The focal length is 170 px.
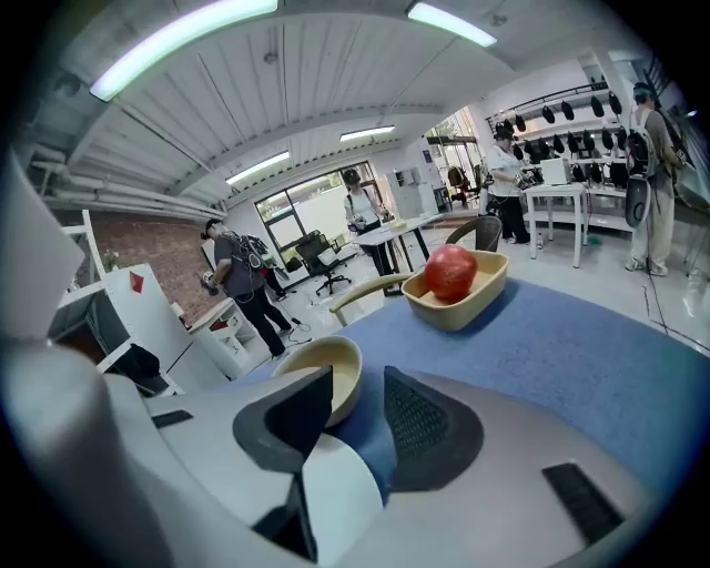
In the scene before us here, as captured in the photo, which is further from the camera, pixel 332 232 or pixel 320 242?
pixel 332 232

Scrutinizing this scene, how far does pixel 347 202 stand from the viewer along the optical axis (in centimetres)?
175.1

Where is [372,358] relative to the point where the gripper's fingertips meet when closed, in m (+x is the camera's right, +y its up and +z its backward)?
(0.026, -0.048, -0.109)

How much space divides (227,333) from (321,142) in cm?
395.7

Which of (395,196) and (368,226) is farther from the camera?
(395,196)

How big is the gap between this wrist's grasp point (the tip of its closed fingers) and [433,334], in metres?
0.150

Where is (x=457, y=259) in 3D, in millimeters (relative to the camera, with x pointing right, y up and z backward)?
(131, 33, -202)

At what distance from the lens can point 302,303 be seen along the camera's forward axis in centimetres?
295.2

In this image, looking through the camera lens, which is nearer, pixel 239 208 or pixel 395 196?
pixel 239 208

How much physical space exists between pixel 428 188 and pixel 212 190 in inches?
218.14

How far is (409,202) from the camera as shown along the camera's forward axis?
440.0 cm

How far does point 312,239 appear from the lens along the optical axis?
3176 millimetres

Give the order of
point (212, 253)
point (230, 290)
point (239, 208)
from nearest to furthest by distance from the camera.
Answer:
1. point (230, 290)
2. point (212, 253)
3. point (239, 208)

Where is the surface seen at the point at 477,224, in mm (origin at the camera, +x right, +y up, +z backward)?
(934, 468, -1113)

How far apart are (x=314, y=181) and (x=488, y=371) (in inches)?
197.97

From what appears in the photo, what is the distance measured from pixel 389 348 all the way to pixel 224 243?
171.2cm

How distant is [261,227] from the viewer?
3757 millimetres

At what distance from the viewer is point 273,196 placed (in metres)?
3.757

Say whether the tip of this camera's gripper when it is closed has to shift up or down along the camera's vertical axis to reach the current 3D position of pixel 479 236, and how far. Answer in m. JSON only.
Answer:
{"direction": "up", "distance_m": 0.415}

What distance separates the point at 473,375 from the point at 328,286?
10.294 ft

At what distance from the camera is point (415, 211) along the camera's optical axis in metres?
4.499

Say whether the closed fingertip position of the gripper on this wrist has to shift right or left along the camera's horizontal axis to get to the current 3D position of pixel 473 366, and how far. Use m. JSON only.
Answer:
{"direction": "right", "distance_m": 0.127}

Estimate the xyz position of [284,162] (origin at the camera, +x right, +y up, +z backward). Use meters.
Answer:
(-1.667, 2.756, -3.127)

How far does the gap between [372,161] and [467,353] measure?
5367mm

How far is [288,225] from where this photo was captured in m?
4.067

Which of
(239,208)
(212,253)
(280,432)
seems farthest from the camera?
(239,208)

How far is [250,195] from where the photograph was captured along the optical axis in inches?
135.25
